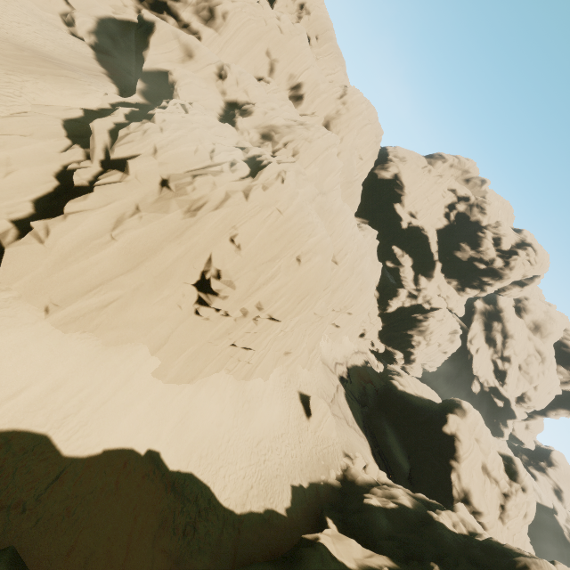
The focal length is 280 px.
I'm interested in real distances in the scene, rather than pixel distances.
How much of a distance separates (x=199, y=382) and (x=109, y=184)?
420 inches

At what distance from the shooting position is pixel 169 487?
12.7 m

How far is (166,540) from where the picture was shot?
1134cm

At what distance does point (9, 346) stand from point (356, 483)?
79.3 ft

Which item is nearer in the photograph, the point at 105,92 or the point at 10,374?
the point at 10,374

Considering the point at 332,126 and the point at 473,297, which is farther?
the point at 473,297

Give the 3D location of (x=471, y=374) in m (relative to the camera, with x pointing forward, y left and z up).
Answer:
(63.44, -41.53, -19.92)

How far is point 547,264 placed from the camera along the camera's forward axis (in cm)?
5803

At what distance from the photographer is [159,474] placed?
1255 cm

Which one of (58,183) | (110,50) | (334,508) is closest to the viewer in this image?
(58,183)

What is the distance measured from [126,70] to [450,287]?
2392 inches

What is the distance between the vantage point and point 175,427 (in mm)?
13719

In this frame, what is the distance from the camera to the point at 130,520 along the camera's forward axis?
34.0ft

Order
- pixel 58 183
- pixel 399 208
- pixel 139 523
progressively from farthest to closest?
1. pixel 399 208
2. pixel 58 183
3. pixel 139 523

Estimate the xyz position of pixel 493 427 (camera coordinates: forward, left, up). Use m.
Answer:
(61.38, -44.98, -30.78)

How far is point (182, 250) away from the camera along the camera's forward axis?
13242 millimetres

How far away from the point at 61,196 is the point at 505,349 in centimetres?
8407

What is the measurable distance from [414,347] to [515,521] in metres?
30.2

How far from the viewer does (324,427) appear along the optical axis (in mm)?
26031

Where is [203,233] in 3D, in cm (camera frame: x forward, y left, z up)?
(1352, 386, 243)

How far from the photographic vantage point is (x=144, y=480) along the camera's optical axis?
1173 centimetres

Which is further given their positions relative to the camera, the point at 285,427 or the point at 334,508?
the point at 285,427

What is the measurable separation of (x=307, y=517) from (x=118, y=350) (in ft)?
50.5
